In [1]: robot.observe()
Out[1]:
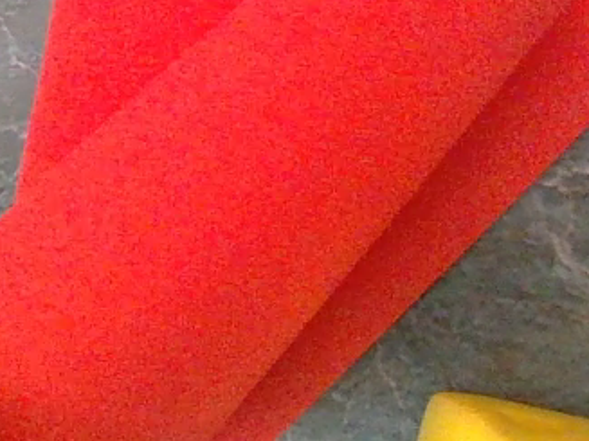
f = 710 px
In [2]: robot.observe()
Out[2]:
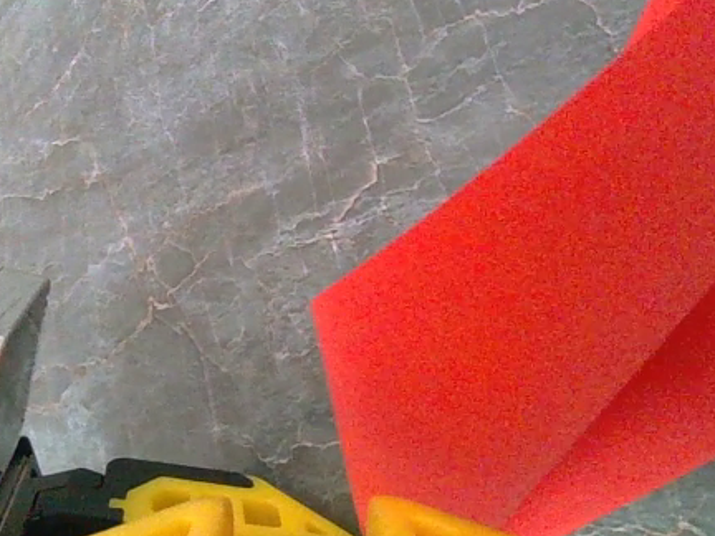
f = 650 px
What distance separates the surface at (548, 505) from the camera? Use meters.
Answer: 0.132 meters
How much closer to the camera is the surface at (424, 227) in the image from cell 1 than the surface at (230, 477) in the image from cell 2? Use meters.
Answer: 0.088 meters
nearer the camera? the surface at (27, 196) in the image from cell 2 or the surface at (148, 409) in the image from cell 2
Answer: the surface at (148, 409) in the image from cell 2
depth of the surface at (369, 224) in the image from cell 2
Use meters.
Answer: 0.169 meters
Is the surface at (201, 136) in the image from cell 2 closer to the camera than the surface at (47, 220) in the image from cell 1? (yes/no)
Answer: no
